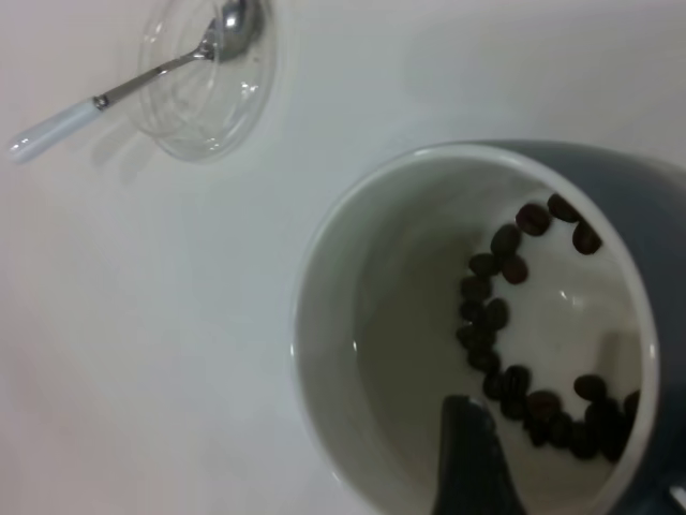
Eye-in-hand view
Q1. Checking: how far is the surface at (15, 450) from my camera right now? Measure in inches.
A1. 17.1 inches

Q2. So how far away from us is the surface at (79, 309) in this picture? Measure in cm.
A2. 38.4 centimetres

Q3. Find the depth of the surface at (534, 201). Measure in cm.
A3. 20.2 centimetres

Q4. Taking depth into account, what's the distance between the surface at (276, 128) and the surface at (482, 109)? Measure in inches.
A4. 3.8 inches

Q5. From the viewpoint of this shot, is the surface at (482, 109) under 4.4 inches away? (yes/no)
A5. no

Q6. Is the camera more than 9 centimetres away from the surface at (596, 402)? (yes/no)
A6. yes

